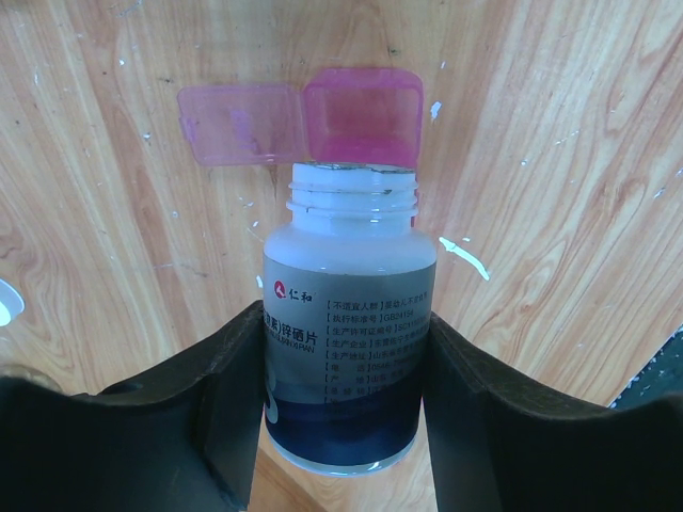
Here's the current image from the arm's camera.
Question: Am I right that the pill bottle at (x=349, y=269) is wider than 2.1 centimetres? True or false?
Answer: true

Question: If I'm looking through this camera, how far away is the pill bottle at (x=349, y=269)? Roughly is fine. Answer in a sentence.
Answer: Along the camera's viewing axis, the pill bottle at (x=349, y=269) is 0.10 metres out.

